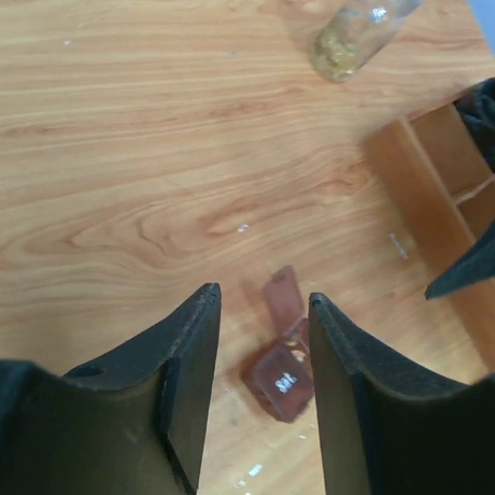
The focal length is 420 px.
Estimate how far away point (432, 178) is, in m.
0.348
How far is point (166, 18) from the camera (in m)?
0.311
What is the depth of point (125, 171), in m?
0.259
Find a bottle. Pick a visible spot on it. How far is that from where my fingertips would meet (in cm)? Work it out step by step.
Where the fingertips would meet: pixel (262, 297), depth: about 14.9 cm
Bottle: pixel (373, 12), depth: about 33.2 cm
Ahead = object depth - fingertip depth = 33.2 - 14.9 = 18.3 cm
Right of the fingertips: about 8.8 cm
Down from the fingertips: about -20.4 cm
Total distance = sqrt(ahead^2 + right^2 + down^2) = sqrt(18.3^2 + 8.8^2 + (-20.4)^2) = 28.8 cm
